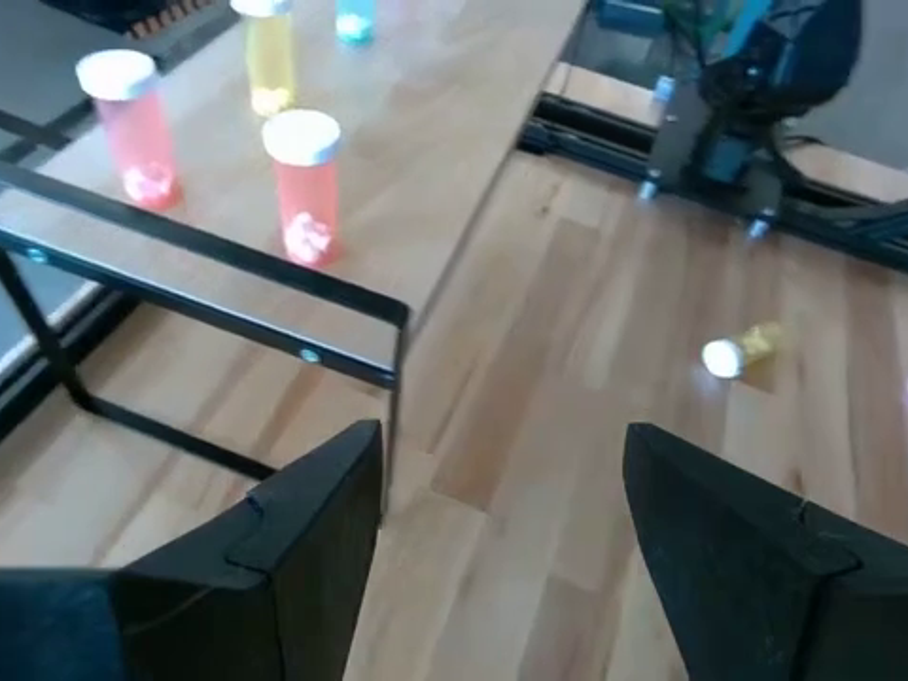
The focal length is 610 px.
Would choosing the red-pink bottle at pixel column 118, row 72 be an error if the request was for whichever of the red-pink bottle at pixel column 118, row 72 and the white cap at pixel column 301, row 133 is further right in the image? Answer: Yes.
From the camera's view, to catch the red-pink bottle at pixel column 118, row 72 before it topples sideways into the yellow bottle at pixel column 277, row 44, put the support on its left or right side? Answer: Right.
